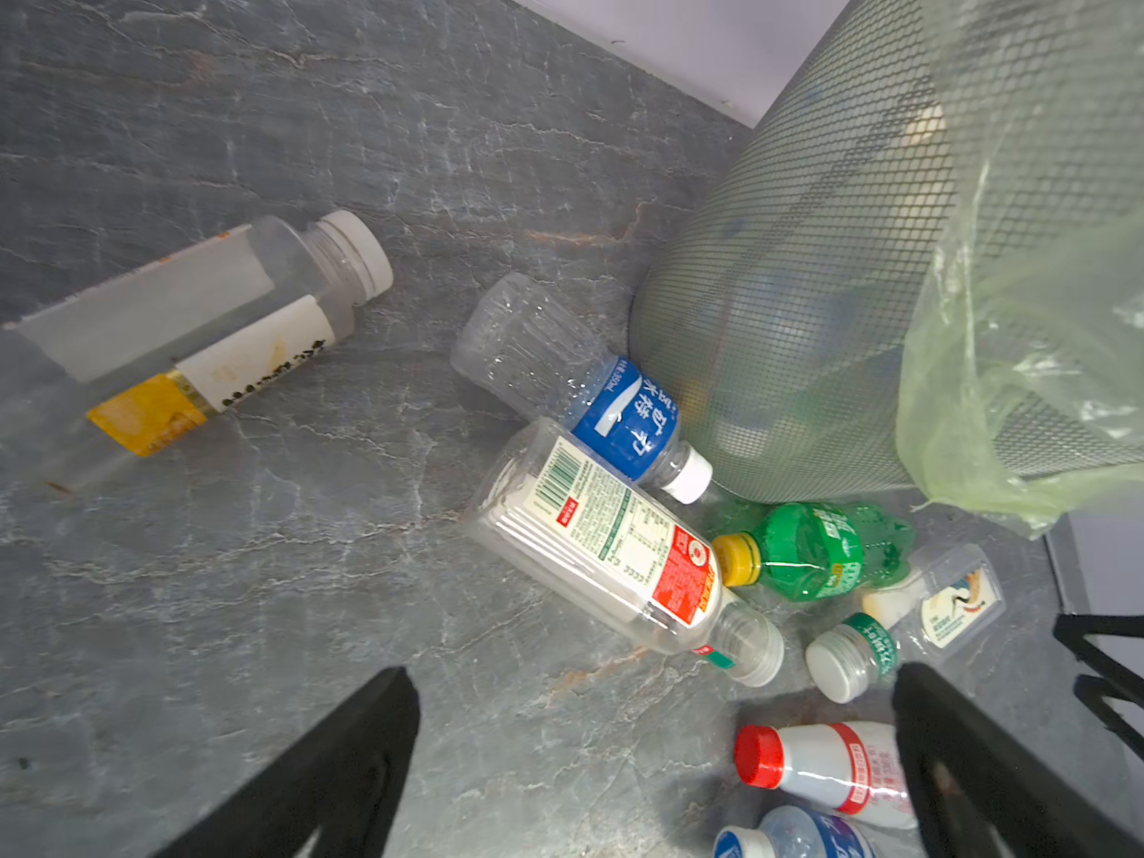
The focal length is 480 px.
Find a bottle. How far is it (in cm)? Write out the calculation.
Location: (529, 352)
Endpoints: (475, 311), (711, 473)
Span in pixels = √((711 - 475)² + (473 - 311)²) = 286 px
Physical span ≈ 16.3 cm
Depth = focal length × physical span / span in pixels = 480 × 16.3 / 286 = 27.4 cm
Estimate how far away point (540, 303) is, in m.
0.257
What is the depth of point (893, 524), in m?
0.356
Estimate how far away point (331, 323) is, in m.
0.226
